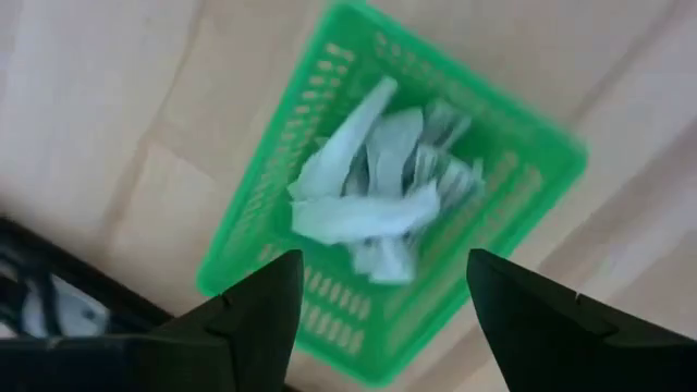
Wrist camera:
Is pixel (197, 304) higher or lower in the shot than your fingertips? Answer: Lower
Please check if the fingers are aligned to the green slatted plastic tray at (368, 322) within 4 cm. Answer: No
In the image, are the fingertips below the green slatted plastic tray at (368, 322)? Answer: No
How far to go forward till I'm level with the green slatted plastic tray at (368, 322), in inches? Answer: 3.0 in
